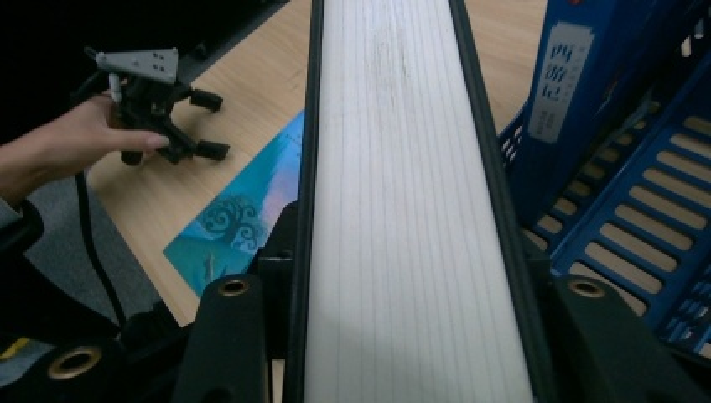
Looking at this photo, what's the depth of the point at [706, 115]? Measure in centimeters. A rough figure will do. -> 34 centimeters or so.
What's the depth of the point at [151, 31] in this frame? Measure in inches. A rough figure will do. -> Roughly 54 inches.
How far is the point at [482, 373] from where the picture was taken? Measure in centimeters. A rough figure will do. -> Maybe 6 centimeters.
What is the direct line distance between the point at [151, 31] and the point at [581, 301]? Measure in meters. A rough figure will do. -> Around 1.66 meters, point to point.
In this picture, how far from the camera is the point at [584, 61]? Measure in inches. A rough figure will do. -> It's about 7 inches away.
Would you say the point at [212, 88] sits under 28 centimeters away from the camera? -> No
